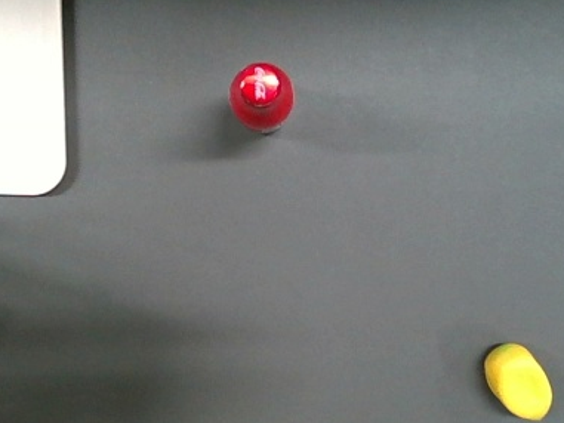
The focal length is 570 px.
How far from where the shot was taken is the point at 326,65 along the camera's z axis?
1.909ft

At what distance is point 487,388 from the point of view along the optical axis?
2.020 ft

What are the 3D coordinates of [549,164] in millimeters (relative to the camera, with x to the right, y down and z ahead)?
(275, -47, 599)

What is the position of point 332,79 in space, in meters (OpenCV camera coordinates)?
(0.050, -0.132, 0.583)

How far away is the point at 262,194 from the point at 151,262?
0.136m

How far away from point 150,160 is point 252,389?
26.6 centimetres

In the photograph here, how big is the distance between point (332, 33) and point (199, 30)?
0.132m

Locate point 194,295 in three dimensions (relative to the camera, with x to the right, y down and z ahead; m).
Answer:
(-0.092, 0.088, 0.595)

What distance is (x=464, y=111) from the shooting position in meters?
0.591

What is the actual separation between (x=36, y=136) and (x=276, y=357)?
0.337 meters

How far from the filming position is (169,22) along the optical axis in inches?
22.51

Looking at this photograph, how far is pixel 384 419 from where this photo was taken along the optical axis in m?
0.614

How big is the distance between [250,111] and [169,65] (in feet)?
0.575

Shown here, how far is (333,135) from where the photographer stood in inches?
23.12

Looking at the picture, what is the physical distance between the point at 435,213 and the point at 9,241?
17.50 inches

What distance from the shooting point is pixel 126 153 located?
58.0cm

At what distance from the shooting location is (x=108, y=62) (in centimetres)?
57.2

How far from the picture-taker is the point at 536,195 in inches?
23.67
